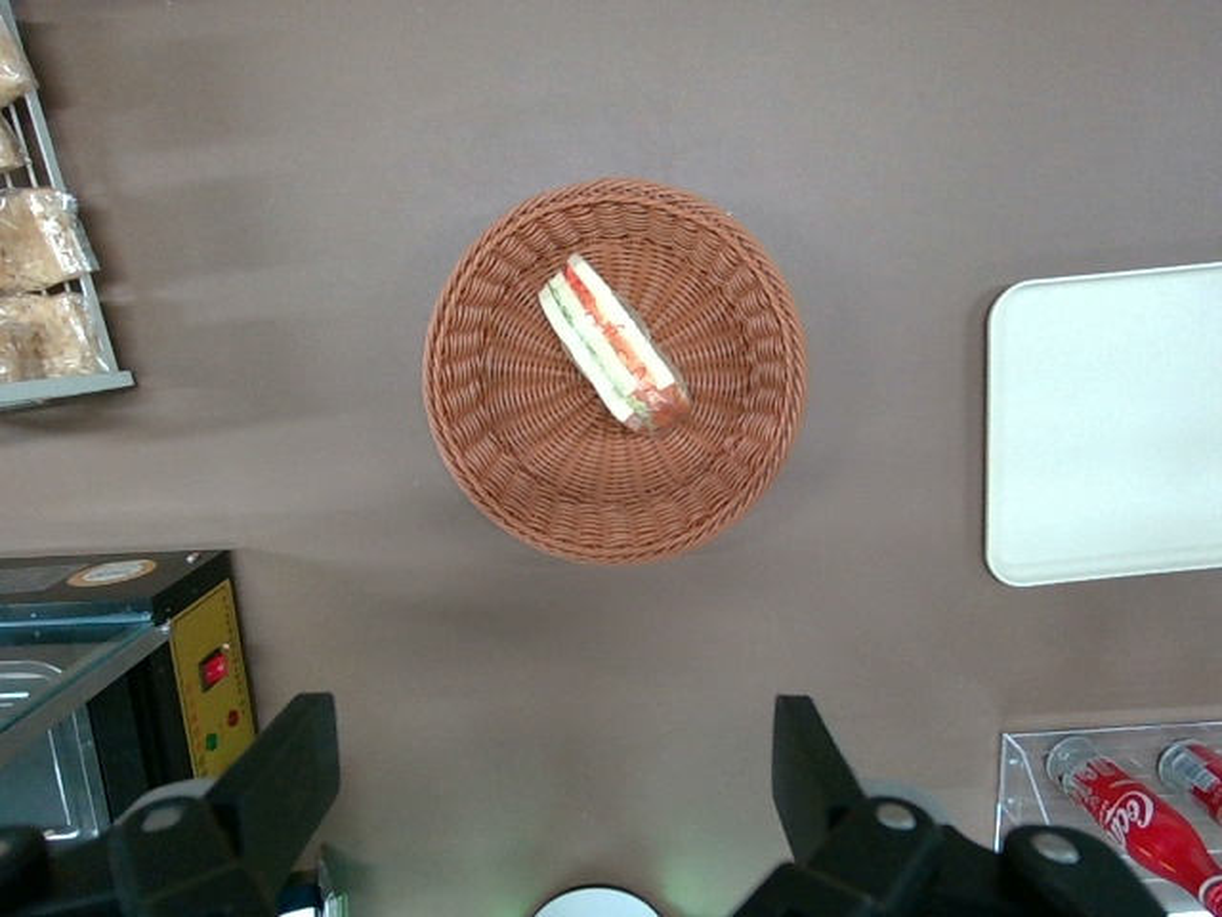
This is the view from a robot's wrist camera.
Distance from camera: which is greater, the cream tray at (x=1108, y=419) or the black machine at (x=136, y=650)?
I think the cream tray.
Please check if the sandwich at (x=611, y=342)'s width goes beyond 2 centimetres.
yep
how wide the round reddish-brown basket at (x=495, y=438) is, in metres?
Close to 0.290 metres.
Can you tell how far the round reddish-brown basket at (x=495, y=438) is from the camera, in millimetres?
I'd estimate 616 millimetres.
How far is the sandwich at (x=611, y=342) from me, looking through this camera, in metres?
The camera is 0.510 metres from the sandwich at (x=611, y=342).
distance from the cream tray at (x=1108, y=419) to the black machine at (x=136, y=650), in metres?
It comes to 0.782 metres.
